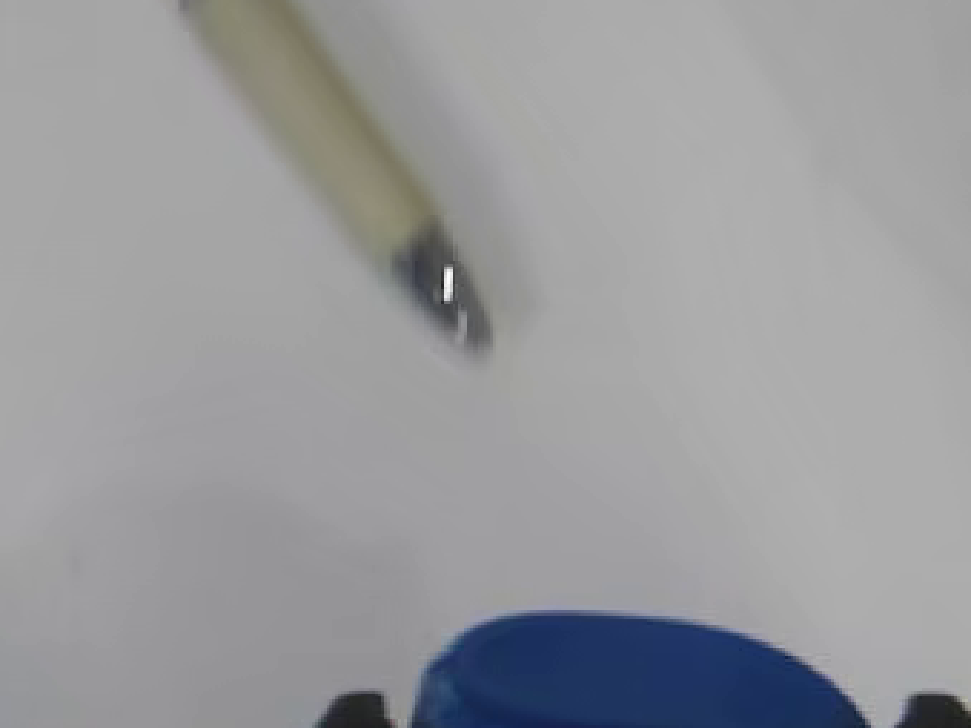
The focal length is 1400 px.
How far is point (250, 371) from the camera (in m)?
0.188
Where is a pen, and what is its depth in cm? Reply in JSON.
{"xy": [236, 4], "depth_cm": 17.8}
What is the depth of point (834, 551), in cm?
20.8
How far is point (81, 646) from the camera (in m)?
0.184
